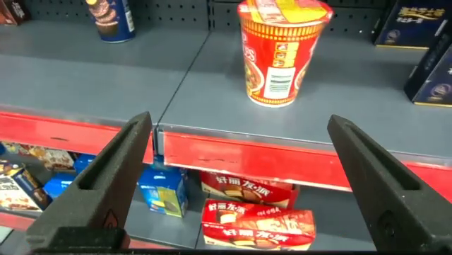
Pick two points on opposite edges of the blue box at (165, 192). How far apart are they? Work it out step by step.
True span ≈ 11.1 cm
Edge pixels: (140, 190), (186, 195)
Span in pixels = √((186 − 140)² + (195 − 190)²) = 46 px
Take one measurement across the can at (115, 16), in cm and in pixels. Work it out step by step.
True span ≈ 6.5 cm
Edge pixels: (95, 23), (130, 12)
Span in pixels = √((130 − 95)² + (23 − 12)²) = 37 px
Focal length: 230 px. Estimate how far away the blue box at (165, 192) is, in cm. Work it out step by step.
Depth = focal length × true span / span in pixels = 230 × 11.1 / 46 = 55.5 cm
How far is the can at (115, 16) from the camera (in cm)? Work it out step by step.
Depth = focal length × true span / span in pixels = 230 × 6.5 / 37 = 40.4 cm
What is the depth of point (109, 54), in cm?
40.9
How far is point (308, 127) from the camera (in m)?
0.268
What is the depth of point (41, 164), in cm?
69.8
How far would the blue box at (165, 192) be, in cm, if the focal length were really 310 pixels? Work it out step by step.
Depth = focal length × true span / span in pixels = 310 × 11.1 / 46 = 74.8 cm
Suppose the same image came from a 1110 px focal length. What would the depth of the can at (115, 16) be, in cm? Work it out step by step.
Depth = focal length × true span / span in pixels = 1110 × 6.5 / 37 = 195.0 cm
